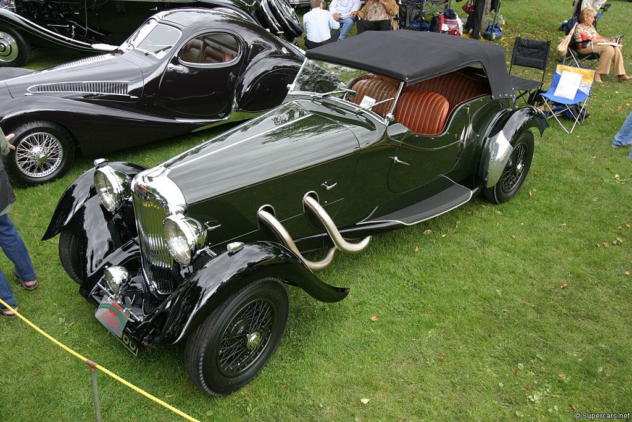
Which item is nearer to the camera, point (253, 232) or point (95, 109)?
point (253, 232)

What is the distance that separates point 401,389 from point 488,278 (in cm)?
158

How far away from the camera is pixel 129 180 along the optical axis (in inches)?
141

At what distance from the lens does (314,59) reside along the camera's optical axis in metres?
4.55

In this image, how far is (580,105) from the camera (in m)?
7.78

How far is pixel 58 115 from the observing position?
5.22m

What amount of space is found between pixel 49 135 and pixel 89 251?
2516 millimetres

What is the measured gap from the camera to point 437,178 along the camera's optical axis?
4570mm

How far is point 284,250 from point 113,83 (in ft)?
12.9

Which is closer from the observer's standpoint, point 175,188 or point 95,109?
point 175,188

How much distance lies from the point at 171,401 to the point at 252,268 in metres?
1.08

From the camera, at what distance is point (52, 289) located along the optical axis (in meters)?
3.96

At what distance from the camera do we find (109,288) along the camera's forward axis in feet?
10.5

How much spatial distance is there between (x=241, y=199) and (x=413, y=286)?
70.6 inches

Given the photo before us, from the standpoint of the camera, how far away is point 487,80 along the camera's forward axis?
489 cm

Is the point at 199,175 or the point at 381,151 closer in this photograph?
the point at 199,175

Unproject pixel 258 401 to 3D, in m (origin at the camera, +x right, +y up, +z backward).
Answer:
(-0.38, -1.25, -3.09)

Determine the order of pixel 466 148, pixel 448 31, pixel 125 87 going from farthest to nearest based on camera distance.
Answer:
pixel 448 31 > pixel 125 87 > pixel 466 148

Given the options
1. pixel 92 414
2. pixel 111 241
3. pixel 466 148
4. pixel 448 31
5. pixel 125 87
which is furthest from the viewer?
pixel 448 31

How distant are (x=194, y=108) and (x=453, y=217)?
361 cm

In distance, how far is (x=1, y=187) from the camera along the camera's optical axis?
3348mm

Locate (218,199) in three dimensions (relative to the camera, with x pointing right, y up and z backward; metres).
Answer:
(-0.66, 0.08, -3.17)

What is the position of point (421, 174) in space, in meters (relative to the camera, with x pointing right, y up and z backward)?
(0.99, 0.34, -4.37)
